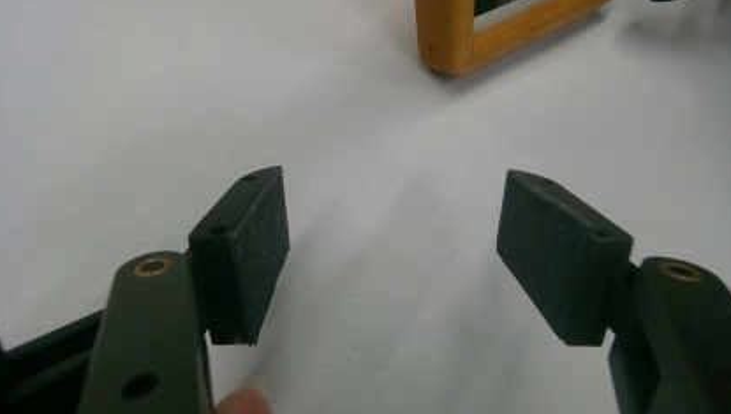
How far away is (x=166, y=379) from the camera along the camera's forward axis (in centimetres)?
4.3

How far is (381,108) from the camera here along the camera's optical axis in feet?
0.481

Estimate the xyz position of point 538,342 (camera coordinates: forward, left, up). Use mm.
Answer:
(110, -50, -39)

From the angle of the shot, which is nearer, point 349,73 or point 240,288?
point 240,288

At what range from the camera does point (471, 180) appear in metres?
0.135

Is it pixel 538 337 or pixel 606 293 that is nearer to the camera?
pixel 606 293

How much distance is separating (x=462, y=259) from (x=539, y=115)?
0.076m

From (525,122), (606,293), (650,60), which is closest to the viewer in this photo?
(606,293)

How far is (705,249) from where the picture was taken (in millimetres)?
132

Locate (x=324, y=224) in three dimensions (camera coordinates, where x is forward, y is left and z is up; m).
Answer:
(0.120, 0.013, -0.006)

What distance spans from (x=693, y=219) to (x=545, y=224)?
0.348 feet

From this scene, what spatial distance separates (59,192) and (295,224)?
72 millimetres

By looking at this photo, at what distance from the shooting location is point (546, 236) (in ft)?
0.243

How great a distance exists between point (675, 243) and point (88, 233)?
19.0 centimetres

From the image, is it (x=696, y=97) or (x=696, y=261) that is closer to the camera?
(x=696, y=261)

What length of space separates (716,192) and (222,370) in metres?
0.184

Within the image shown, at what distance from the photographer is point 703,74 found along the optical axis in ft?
0.587

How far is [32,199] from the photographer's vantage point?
0.372ft

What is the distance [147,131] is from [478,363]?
129 millimetres

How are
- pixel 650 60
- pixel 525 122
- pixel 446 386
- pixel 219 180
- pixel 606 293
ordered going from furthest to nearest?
pixel 650 60
pixel 525 122
pixel 219 180
pixel 446 386
pixel 606 293

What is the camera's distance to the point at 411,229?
0.123m

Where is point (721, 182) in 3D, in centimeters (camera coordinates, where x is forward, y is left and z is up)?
(14.8, -14.0, 1.0)

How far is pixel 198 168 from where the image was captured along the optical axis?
0.125 metres
